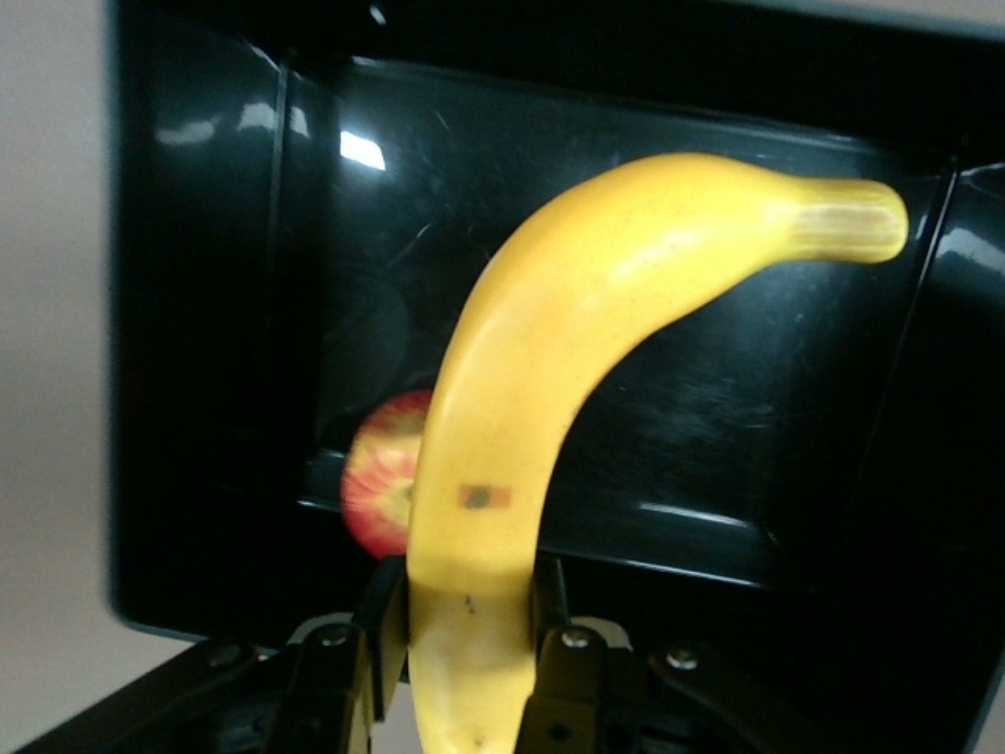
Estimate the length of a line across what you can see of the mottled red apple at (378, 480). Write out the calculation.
Actual size ≈ 6.7 cm
Endpoints: (367, 551), (392, 398)
Size in the image = √((392 − 367)² + (551 − 398)²) = 155 px
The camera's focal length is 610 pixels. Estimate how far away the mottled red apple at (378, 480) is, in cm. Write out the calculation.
Depth = focal length × actual size / size in the image = 610 × 6.7 / 155 = 26.4 cm
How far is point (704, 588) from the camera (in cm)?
30.4
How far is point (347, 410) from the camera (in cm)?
30.3
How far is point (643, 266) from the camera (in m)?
0.12
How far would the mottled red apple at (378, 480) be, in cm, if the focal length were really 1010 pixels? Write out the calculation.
Depth = focal length × actual size / size in the image = 1010 × 6.7 / 155 = 43.7 cm
